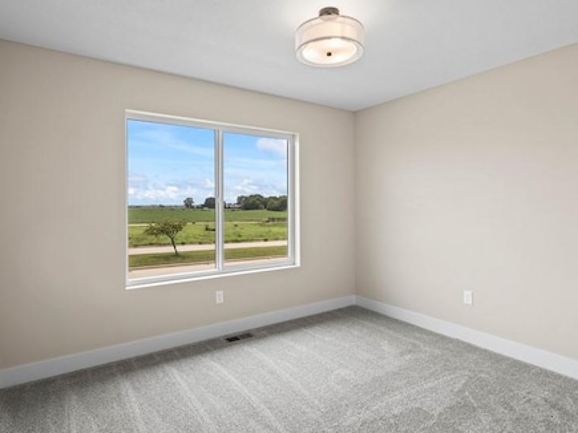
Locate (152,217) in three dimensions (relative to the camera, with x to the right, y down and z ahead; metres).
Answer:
(-1.30, 0.00, 3.54)

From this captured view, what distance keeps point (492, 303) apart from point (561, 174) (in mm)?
1257

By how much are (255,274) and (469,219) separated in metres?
2.20

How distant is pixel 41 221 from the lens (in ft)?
9.30

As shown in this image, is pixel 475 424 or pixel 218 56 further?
pixel 218 56

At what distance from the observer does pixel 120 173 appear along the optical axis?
3.19 metres

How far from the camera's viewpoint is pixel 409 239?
417cm

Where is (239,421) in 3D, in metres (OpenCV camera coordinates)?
(-0.31, 1.26, 2.38)

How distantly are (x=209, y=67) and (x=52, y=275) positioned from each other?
2.12 m

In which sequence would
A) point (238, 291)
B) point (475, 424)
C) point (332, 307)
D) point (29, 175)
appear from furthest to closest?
point (332, 307) → point (238, 291) → point (29, 175) → point (475, 424)

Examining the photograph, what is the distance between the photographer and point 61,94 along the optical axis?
288cm

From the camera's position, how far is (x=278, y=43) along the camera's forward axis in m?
2.77

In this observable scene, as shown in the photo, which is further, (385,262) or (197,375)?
(385,262)

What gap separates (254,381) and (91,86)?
268 centimetres

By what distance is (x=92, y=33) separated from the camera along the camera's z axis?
258 centimetres

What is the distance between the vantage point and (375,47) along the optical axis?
286 centimetres

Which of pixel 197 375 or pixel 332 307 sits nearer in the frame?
pixel 197 375

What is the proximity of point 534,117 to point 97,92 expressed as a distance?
3.62 meters

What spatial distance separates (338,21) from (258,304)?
9.48 feet

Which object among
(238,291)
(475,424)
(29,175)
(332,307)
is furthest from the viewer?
(332,307)

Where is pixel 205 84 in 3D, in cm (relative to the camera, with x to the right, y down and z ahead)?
(-82, -130, 361)

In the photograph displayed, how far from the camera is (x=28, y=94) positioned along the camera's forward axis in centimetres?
274

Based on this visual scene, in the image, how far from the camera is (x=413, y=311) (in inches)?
163
